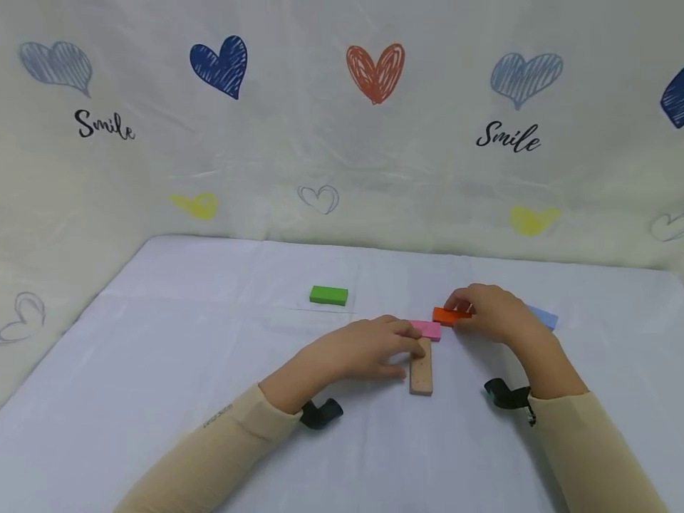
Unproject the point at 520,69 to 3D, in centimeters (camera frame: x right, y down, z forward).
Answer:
(22.3, -25.8, 40.1)

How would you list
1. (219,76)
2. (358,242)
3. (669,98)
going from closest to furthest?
(669,98) → (219,76) → (358,242)

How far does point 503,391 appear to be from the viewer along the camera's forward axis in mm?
405

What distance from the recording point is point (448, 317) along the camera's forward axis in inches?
20.42

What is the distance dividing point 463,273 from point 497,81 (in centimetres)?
34.1

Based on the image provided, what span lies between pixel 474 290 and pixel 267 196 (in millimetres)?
415

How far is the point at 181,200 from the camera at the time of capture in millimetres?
621

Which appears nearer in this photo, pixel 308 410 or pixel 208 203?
pixel 308 410

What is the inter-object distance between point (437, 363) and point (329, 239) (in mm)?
352

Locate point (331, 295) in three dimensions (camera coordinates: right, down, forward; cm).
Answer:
(-1.6, 7.4, 56.9)

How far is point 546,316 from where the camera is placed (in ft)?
1.62

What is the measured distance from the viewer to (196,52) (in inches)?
18.36

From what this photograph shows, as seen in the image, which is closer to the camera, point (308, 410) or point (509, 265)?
point (308, 410)

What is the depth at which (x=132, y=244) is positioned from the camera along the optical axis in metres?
0.69

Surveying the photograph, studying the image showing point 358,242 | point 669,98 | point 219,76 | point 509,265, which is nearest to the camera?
point 669,98

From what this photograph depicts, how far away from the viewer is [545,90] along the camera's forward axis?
1.342ft

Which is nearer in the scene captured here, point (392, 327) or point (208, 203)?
point (392, 327)

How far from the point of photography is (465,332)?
48.8cm

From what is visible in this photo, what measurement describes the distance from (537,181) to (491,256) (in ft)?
0.61

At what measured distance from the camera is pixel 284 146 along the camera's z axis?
559 millimetres

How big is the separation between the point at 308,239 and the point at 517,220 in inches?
15.93

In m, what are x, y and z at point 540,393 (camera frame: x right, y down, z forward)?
(0.220, 0.169, 0.356)

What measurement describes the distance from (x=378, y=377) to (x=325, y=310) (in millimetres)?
193
